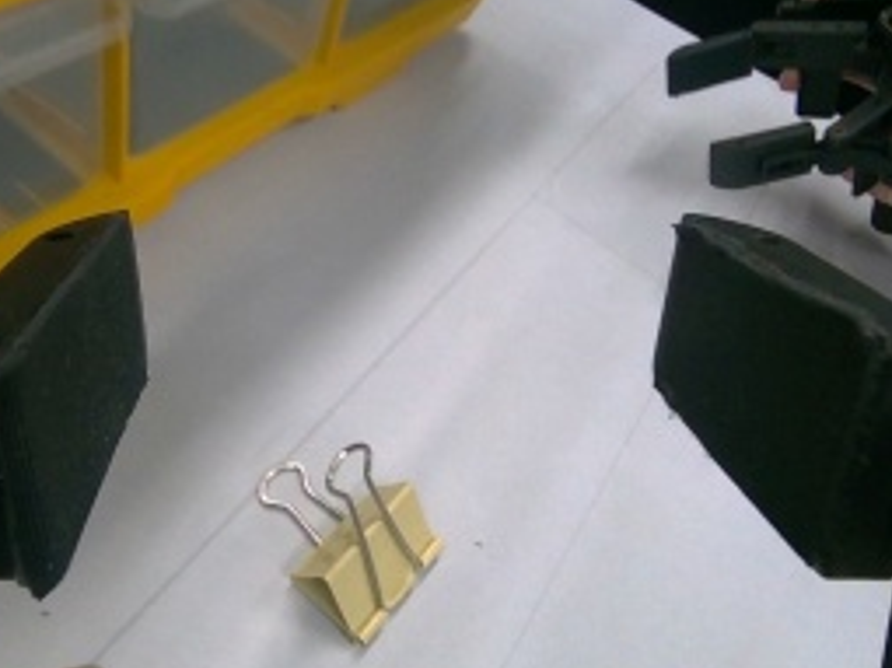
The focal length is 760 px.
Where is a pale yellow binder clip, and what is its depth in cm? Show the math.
Pixel: (362, 568)
Endpoints: (296, 581), (384, 487)
Size in pixels = sqrt((384 - 296)^2 + (581 - 487)^2) = 129 px
Real size: about 3.8 cm
Distance = focal length * real size / size in pixels = 760 * 3.8 / 129 = 22.4 cm
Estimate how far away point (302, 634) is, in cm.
21.8
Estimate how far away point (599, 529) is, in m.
0.266
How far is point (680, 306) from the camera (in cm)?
10.5
